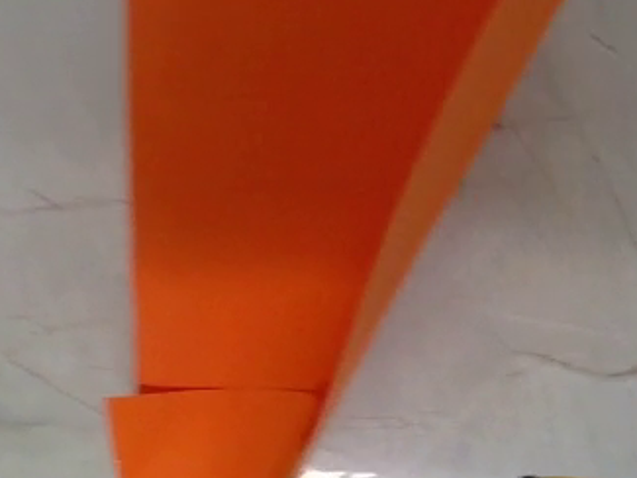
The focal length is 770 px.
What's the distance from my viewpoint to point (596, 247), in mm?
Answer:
150
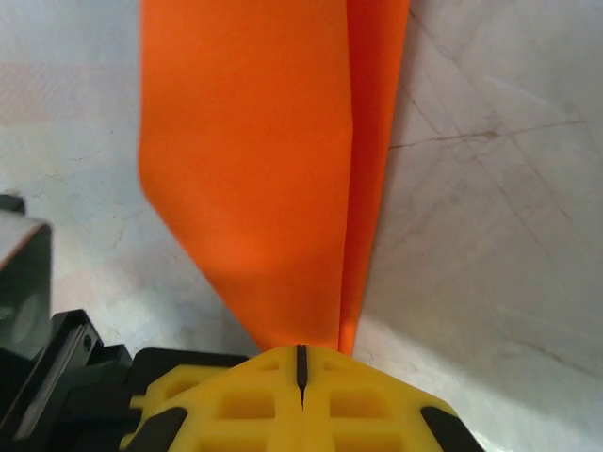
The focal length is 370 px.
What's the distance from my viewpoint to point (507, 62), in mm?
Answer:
66
